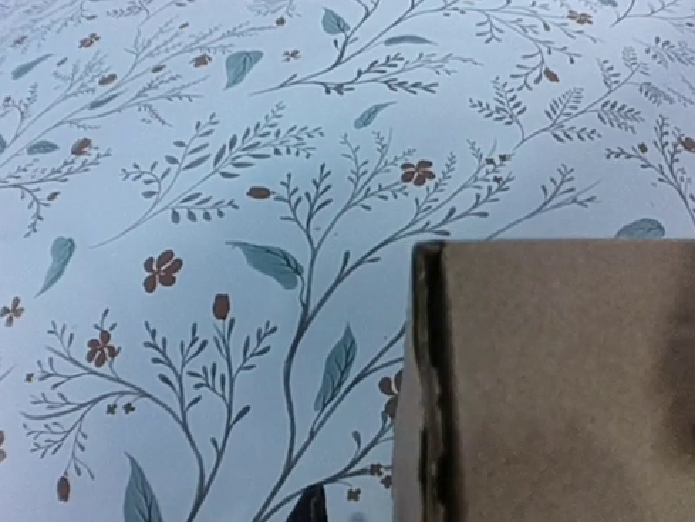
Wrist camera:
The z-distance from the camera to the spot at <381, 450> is 13.3 cm.
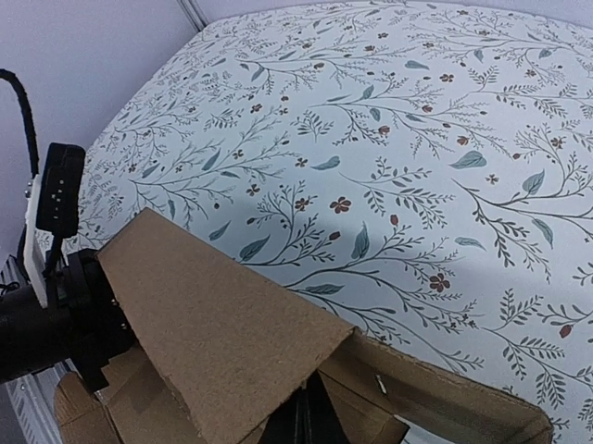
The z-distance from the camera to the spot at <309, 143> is 31.6 cm.
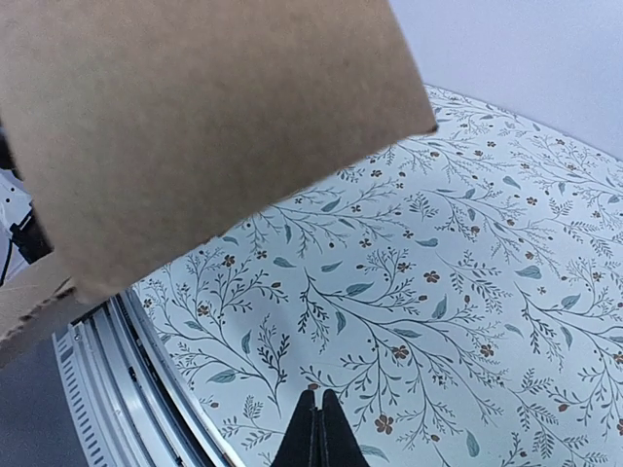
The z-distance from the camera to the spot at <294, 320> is 35.2 cm.
